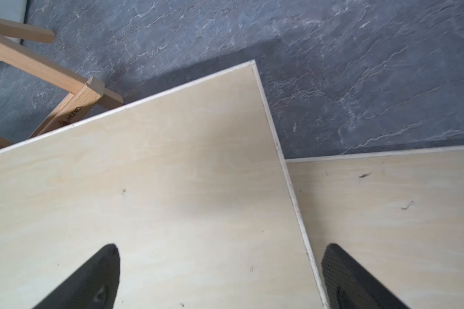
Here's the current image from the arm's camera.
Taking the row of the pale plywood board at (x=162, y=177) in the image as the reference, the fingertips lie below it.
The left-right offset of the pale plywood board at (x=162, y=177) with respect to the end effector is 5 cm to the left.
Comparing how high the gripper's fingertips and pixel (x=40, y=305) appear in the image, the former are higher.
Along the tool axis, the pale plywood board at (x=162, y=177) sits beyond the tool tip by 8 cm.
